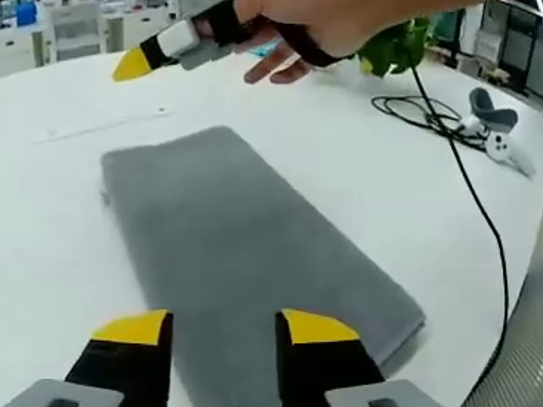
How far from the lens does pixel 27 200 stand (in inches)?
11.35

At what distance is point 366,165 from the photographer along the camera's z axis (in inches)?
17.87

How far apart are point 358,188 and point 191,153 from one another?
22.9 centimetres

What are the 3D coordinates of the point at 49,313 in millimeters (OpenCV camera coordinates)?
(-175, 95, 196)

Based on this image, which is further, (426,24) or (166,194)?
(426,24)

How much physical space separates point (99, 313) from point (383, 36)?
76.5 centimetres

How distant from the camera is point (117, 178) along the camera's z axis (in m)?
0.35

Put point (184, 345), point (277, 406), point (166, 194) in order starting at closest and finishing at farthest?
point (277, 406)
point (184, 345)
point (166, 194)

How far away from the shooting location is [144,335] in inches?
3.48

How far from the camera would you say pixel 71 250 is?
25.1 centimetres

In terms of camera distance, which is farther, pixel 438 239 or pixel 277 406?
pixel 438 239

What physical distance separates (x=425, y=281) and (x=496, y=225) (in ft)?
0.65

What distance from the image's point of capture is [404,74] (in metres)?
1.04

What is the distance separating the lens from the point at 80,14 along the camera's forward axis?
186.0cm

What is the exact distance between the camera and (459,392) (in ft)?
0.62

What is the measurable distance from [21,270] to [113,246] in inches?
3.83

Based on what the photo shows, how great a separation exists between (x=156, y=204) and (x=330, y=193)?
0.685ft

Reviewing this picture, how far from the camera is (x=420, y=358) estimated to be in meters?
0.22

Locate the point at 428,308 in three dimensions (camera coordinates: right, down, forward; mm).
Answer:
(149, 102, 259)

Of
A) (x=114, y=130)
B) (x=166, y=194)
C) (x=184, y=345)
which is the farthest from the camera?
(x=114, y=130)

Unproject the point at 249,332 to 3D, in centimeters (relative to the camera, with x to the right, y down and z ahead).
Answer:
(-1.5, 9.8, 22.3)

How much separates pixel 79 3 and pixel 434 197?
110.17 inches

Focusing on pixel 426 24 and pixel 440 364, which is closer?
pixel 440 364
